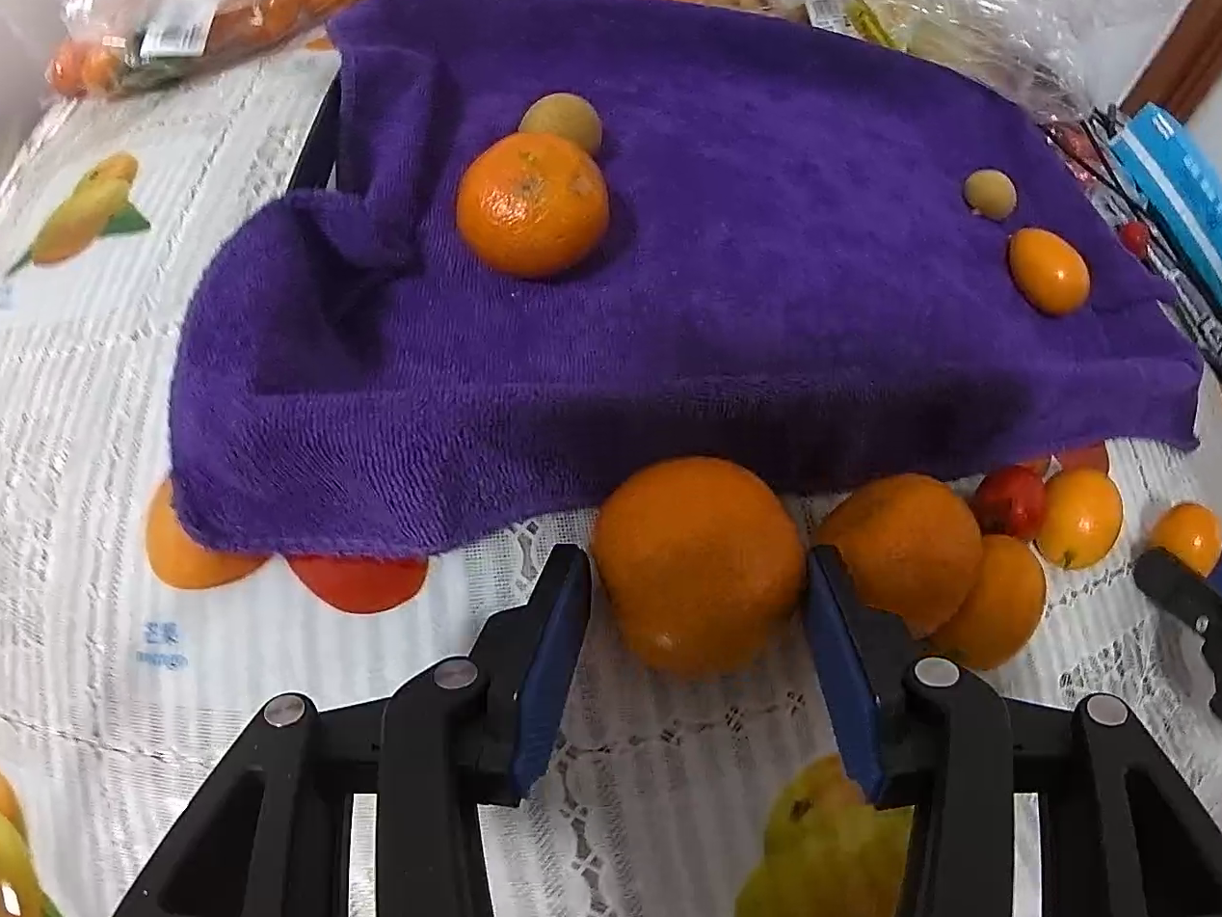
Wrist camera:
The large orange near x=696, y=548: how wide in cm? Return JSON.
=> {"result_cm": 3.7}
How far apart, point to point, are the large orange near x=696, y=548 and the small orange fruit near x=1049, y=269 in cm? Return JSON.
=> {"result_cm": 19.8}
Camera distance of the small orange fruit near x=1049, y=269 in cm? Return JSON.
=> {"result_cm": 20.7}
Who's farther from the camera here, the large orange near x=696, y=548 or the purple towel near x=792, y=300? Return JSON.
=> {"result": "purple towel"}
